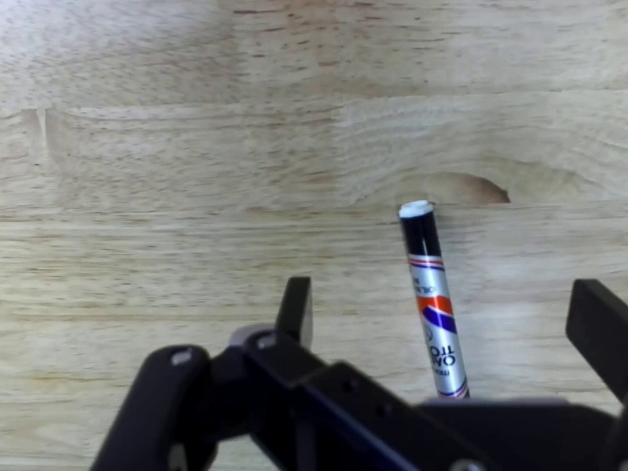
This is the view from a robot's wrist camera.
Range to the marker in mm?
225 mm
Is the camera more than 300 mm away from the point at <441, 193>? Yes or no?
No
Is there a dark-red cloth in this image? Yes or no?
No
